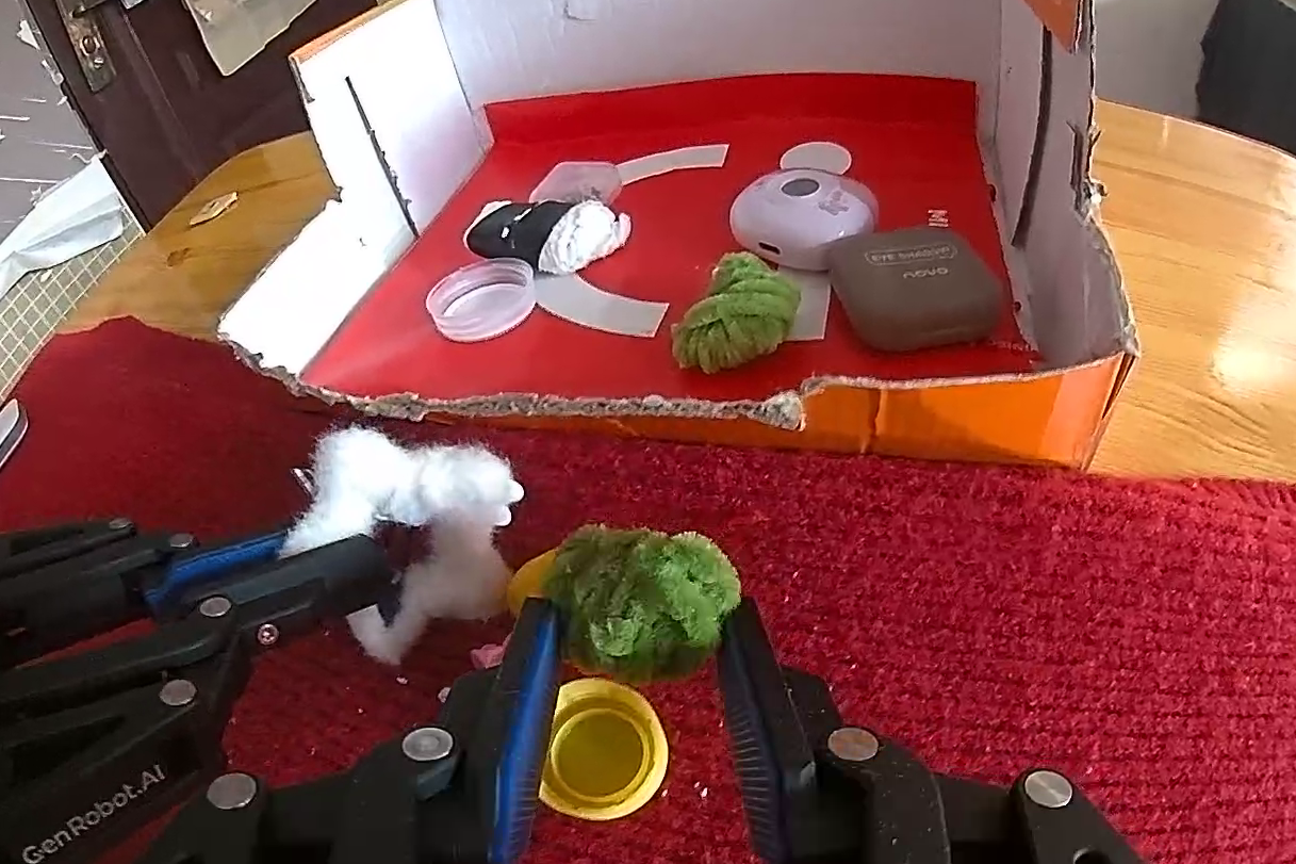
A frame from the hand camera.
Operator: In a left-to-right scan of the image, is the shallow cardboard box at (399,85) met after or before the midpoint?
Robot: before
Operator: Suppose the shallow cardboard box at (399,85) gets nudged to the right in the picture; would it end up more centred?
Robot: yes
